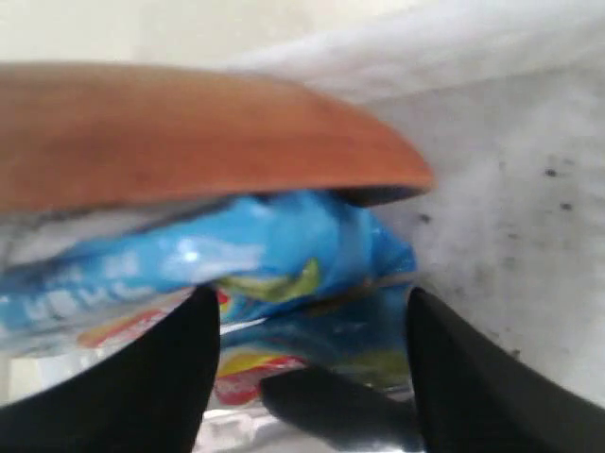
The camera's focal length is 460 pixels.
Guess how far point 563,75 is from the lens. Report lengths in mm. Number only. -> 134
In terms of distance from the camera, does point 458,214 exceed point 520,407? Answer yes or no. -> yes
I'm wondering how far point 520,407 is from point 509,139. Report lengths in mm. Number only. -> 95
Depth reading at point 509,139 (mm)? Number only. -> 143
What depth does the camera see point 439,190 at (mm)? Number only. -> 154
Is point 525,66 out past 60mm from the camera? Answer yes or no. -> yes
